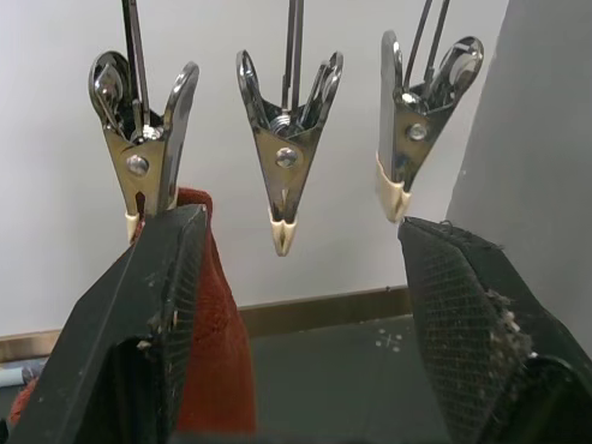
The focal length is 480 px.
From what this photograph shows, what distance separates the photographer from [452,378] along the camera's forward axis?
79mm

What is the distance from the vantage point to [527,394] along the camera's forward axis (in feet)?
0.22

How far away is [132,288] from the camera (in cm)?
6.8

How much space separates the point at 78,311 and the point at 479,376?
5.9cm

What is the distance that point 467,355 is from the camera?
2.95 inches

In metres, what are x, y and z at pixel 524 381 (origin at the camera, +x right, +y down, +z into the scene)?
(0.030, 0.021, 0.065)

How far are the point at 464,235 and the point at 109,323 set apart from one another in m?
0.06

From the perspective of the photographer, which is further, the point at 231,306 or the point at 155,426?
the point at 231,306

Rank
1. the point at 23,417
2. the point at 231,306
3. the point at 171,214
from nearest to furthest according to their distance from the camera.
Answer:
the point at 23,417, the point at 171,214, the point at 231,306

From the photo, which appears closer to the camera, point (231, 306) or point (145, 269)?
point (145, 269)

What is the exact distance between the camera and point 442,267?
8.4cm

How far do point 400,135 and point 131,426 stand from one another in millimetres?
141

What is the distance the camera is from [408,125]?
0.17 meters

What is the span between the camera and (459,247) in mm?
82

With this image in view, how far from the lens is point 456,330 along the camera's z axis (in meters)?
0.08

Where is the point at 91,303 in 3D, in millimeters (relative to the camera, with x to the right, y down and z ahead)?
(-30, 12, 67)

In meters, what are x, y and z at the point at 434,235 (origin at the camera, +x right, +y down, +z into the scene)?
(0.025, 0.003, 0.089)

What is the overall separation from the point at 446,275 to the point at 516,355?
2.0cm

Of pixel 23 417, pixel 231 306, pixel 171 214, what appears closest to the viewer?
pixel 23 417

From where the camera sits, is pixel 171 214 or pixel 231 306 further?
pixel 231 306

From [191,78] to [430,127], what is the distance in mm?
89

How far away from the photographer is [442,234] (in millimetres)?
88
